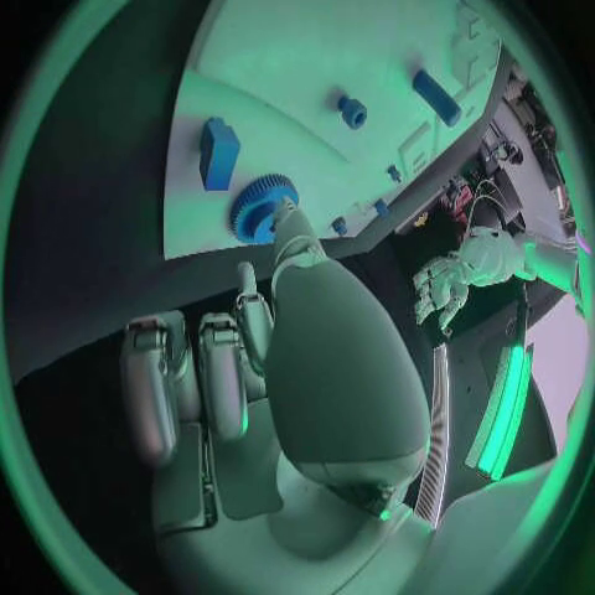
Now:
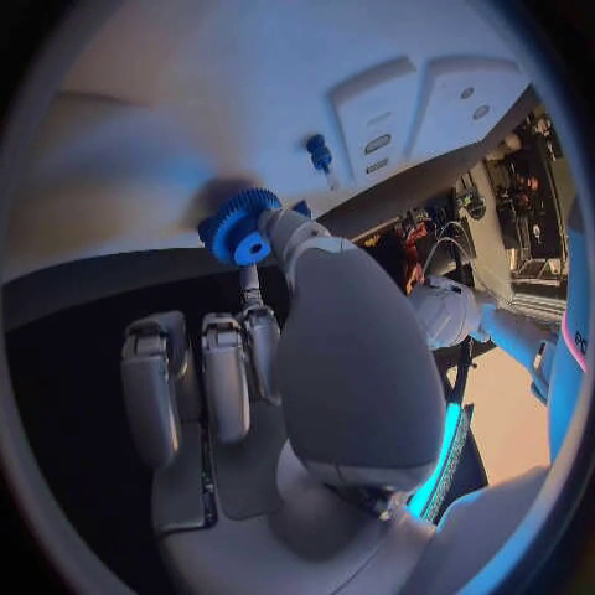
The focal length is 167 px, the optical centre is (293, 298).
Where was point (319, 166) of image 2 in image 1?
[395, 180]
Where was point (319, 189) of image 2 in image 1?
[391, 190]
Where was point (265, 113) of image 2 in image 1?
[377, 163]
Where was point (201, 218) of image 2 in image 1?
[336, 217]
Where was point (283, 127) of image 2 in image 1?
[381, 166]
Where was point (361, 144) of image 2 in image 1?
[411, 162]
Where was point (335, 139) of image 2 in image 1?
[399, 164]
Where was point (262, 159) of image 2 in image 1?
[370, 182]
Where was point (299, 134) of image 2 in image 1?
[386, 167]
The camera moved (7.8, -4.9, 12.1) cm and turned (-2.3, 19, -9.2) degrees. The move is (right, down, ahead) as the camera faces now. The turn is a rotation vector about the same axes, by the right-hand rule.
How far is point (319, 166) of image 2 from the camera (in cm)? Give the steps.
Match in image 1: (395, 180)
Lens distortion: too large to triangulate
Estimated depth ≈ 10.0 cm
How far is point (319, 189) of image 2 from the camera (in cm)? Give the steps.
Match in image 1: (391, 190)
Lens distortion: too large to triangulate
Estimated depth ≈ 16.3 cm
